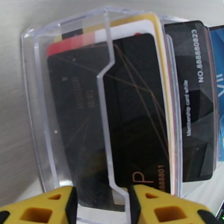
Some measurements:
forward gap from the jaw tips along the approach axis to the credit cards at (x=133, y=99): 0.4 inches
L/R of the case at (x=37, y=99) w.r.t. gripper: left
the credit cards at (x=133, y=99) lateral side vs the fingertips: right
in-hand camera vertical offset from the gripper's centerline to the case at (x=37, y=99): 1.4 inches up
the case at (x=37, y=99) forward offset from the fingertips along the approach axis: 1.3 inches
